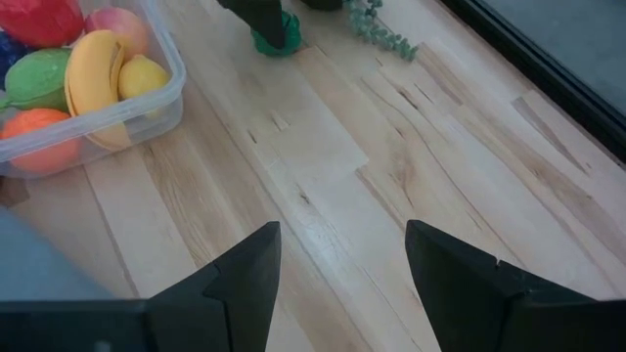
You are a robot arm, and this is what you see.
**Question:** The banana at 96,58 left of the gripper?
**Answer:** yep

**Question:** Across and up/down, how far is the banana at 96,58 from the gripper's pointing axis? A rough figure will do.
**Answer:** 18 centimetres left, 6 centimetres up

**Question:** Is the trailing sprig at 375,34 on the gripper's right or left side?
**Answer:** right

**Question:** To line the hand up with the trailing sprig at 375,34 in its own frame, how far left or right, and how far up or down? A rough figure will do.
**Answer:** 6 centimetres right, 8 centimetres up

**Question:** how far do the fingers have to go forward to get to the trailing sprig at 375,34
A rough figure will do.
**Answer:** approximately 30 centimetres

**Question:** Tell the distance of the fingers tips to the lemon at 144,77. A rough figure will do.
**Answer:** approximately 24 centimetres

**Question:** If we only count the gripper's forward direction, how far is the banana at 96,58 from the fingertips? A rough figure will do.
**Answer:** approximately 17 centimetres

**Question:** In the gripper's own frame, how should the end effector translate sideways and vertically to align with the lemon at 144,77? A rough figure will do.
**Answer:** 15 centimetres left, 4 centimetres up

